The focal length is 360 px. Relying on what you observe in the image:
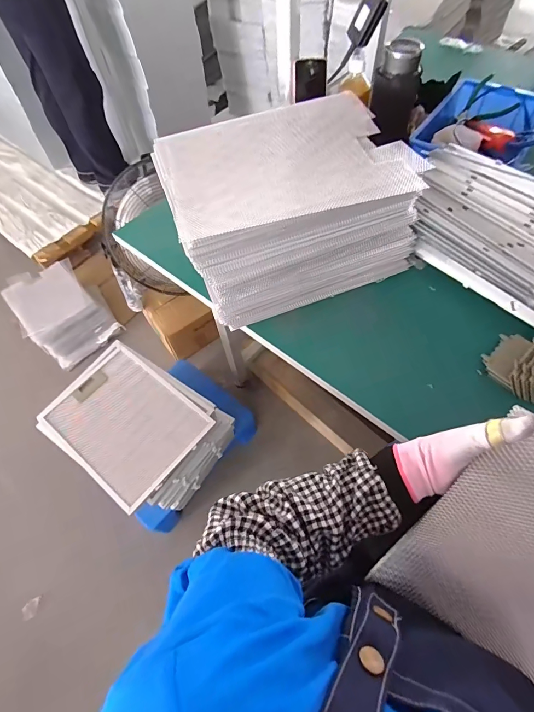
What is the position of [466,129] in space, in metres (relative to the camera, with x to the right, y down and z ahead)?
(0.405, -0.458, 0.732)

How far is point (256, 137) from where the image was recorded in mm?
561

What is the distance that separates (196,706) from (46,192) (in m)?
2.126

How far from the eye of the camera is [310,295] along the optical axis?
632 millimetres

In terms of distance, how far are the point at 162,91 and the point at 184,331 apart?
40.02 inches

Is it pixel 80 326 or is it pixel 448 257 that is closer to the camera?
pixel 448 257

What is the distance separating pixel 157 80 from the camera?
4.783 ft

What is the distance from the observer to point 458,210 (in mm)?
600

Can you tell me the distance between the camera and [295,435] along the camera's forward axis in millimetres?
1355

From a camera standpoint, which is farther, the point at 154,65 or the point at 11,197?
the point at 11,197

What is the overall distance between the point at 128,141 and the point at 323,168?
1.648m

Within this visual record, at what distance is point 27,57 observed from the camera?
4.205 ft

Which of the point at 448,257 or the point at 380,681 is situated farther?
the point at 448,257

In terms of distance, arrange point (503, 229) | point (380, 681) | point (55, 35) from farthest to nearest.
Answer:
1. point (55, 35)
2. point (503, 229)
3. point (380, 681)

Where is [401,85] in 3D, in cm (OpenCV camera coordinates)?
(23.7, -47.6, 63.6)

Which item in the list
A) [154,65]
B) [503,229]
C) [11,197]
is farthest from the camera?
[11,197]

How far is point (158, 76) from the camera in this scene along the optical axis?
145.0cm

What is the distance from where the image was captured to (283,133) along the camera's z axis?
569mm

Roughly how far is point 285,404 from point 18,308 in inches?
44.37

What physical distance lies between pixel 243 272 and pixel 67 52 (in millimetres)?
1303

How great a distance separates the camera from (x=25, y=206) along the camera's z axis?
1711mm

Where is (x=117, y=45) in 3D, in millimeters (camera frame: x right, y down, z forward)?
(-570, -1182, 1378)

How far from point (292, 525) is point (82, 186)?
196.1cm
